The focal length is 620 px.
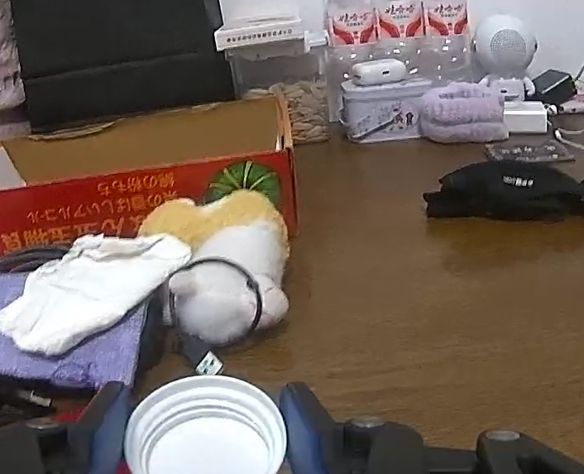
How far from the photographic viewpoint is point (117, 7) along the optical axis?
0.671 metres

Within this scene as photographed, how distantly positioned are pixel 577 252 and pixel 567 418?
0.577 feet

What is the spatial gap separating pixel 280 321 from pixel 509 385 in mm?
128

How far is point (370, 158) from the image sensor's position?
643 millimetres

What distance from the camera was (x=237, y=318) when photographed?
323mm

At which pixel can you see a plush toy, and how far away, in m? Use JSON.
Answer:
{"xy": [231, 250], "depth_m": 0.349}

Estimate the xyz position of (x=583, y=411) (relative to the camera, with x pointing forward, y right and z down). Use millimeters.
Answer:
(255, 137, 79)

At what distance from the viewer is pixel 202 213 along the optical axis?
0.390 metres

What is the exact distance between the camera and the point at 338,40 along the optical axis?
2.406 feet

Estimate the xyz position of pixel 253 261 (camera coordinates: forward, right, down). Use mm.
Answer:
(340, -21, 14)

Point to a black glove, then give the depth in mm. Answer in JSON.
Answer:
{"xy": [525, 194], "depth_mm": 441}

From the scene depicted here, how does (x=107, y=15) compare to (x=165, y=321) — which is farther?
(x=107, y=15)

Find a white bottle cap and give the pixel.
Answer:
[204,451]

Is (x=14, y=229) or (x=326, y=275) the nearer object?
(x=326, y=275)

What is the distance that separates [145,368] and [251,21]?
48.7cm

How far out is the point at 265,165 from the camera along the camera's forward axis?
44.5cm

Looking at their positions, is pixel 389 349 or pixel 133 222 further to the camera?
pixel 133 222

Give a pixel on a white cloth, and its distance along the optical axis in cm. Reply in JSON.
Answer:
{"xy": [95, 302], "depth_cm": 31.7}

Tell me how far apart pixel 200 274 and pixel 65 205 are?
0.181m

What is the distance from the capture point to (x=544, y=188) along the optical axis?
17.35 inches

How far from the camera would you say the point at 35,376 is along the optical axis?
0.283m
